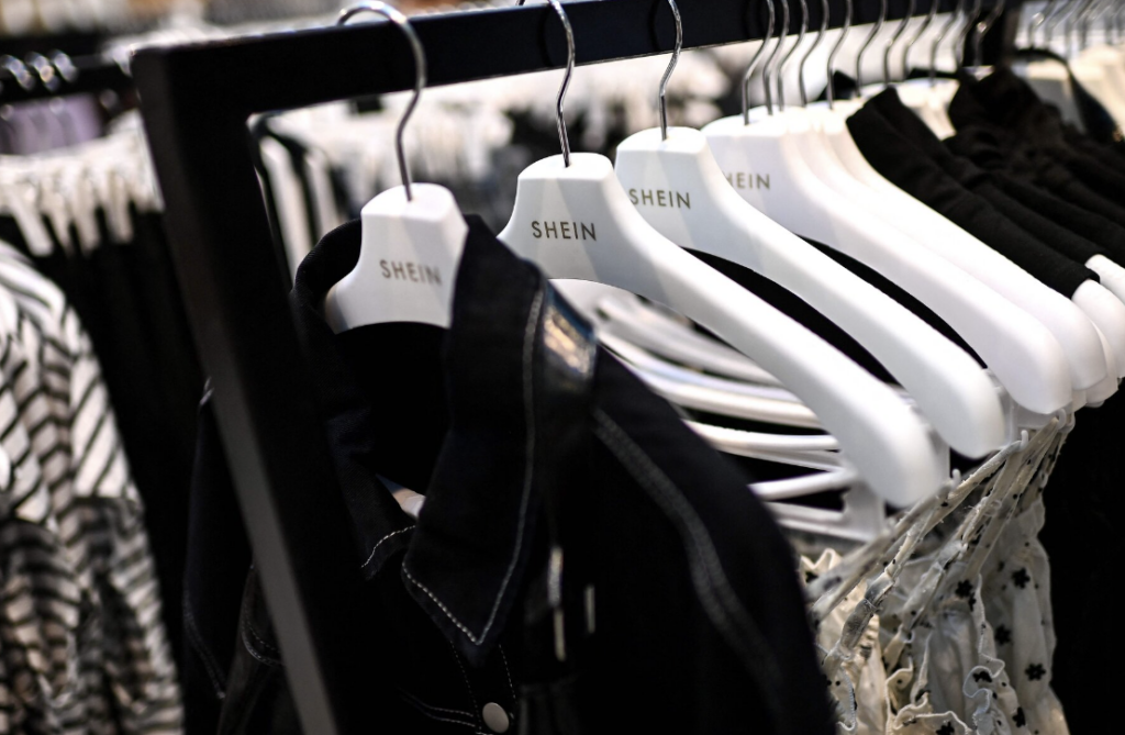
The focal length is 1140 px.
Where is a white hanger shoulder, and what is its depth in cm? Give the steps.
Pixel: (692, 288)
Edge pixels: (520, 177), (942, 474)
Apparent span = √((942 - 520)² + (474 - 177)²) = 516 px
Physical span ≈ 27.9 cm
Distance from the camera = focal length × physical span / apparent span = 1140 × 27.9 / 516 = 61.6 cm
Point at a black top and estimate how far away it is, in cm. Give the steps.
Pixel: (959, 202)
Edge pixels: (847, 122), (1077, 288)
Apparent span = √((1077 - 847)² + (288 - 122)²) = 284 px
Physical span ≈ 18.7 cm
Distance from the camera = focal length × physical span / apparent span = 1140 × 18.7 / 284 = 75.1 cm
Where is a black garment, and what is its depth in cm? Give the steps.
Pixel: (521, 501)
Edge pixels: (296, 321), (827, 731)
Apparent span = √((827 - 296)² + (731 - 321)²) = 671 px
Physical span ≈ 33.4 cm
Distance from the camera = focal length × physical span / apparent span = 1140 × 33.4 / 671 = 56.7 cm
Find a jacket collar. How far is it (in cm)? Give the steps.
Pixel: (475, 440)
Edge pixels: (461, 652), (468, 220)
Apparent span = √((468 - 461)² + (652 - 220)²) = 432 px
Physical span ≈ 21.7 cm
Distance from the camera = focal length × physical span / apparent span = 1140 × 21.7 / 432 = 57.3 cm
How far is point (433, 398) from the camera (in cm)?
77.5
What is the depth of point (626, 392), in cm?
55.4
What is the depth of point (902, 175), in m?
0.780
